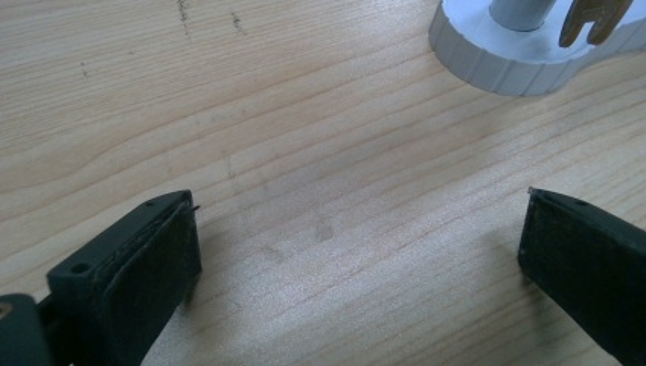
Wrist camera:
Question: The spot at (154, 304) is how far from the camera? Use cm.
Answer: 6.7 cm

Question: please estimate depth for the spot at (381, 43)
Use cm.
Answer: 13.5 cm

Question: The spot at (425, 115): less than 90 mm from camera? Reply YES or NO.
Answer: NO

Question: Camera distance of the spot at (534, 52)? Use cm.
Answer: 11.3 cm

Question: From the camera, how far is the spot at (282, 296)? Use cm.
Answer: 9.1 cm

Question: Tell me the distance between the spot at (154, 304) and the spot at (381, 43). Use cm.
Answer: 12.1 cm

